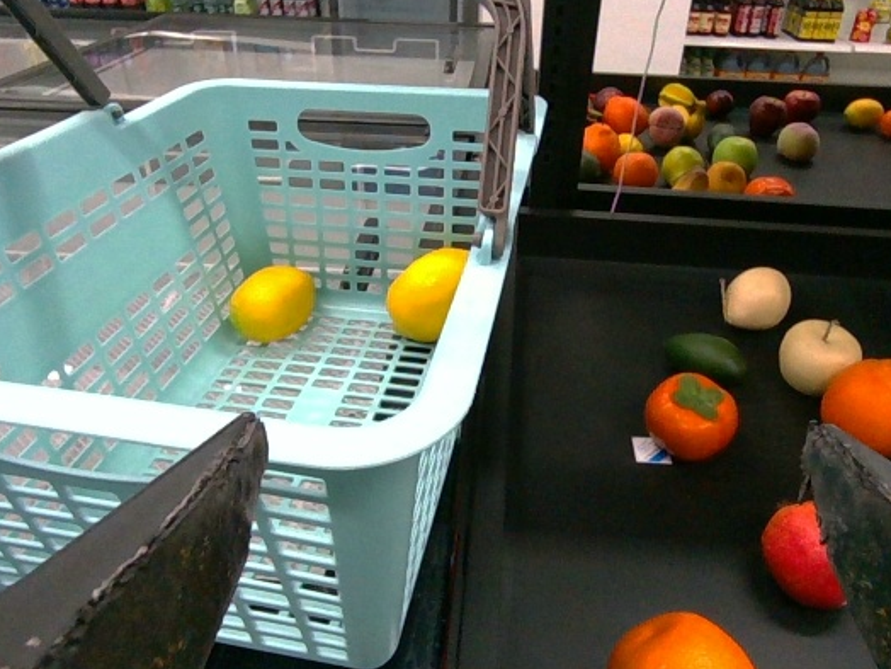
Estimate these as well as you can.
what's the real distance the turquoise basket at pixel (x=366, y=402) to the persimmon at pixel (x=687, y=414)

Approximately 32.3 centimeters.

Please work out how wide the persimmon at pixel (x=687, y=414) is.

Approximately 8.4 centimeters.

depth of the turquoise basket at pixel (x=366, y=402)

Approximately 49.2 centimeters.

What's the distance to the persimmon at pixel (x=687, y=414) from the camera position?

Approximately 64.6 centimeters.

